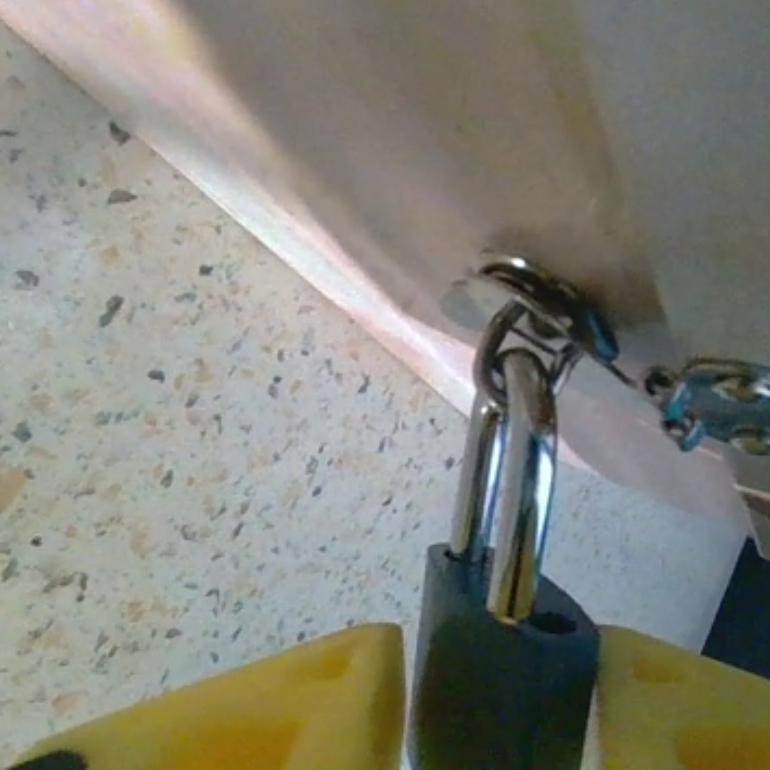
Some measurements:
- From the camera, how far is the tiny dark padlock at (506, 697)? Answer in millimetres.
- Maybe 79 millimeters.
